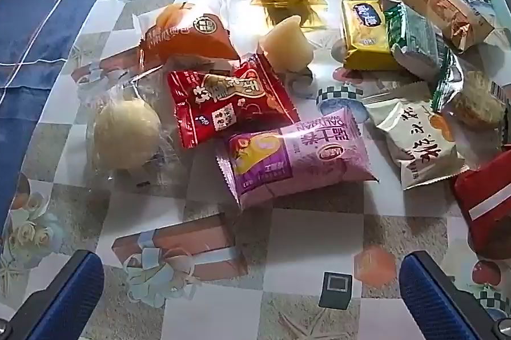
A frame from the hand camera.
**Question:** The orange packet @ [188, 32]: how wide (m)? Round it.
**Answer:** 0.07 m

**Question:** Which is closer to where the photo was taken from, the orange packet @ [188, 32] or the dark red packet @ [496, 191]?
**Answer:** the dark red packet

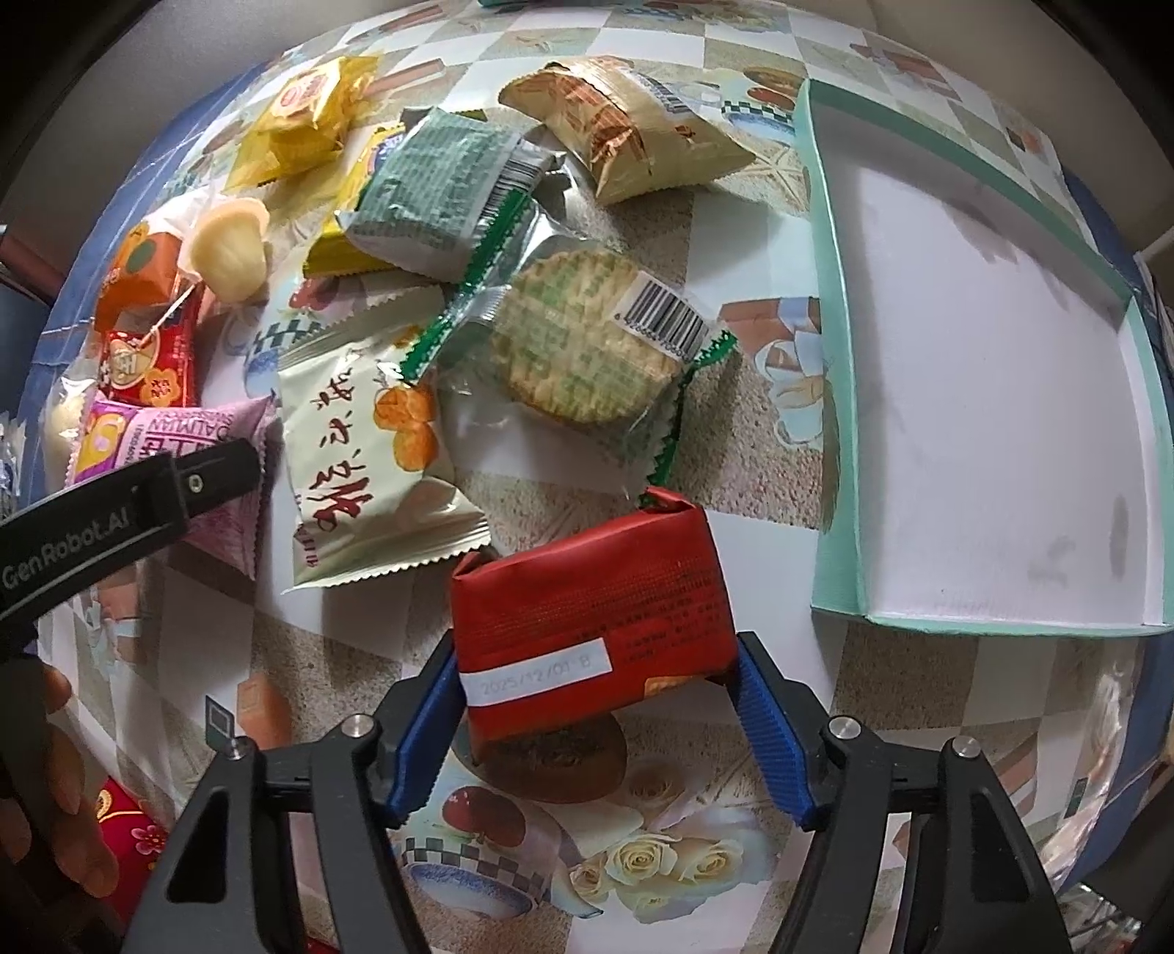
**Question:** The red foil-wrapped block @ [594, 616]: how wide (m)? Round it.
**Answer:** 0.04 m

